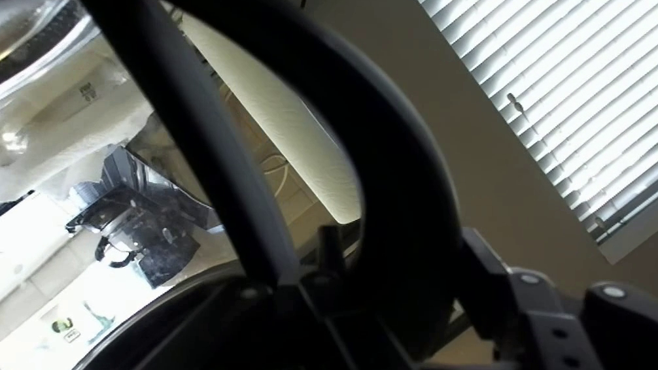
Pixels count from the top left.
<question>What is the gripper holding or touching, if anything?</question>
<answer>Can't tell; the dark parts blend together</answer>
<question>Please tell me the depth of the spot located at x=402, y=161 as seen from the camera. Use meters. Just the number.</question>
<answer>0.130</answer>
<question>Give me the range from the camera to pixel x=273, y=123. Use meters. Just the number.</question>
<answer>0.536</answer>
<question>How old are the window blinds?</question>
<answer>The photo can't show how old the blinds are.</answer>
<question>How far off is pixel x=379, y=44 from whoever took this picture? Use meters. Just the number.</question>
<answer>1.252</answer>
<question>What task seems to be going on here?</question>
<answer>Unclear from this photo</answer>
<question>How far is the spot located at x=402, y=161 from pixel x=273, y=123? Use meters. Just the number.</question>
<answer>0.419</answer>
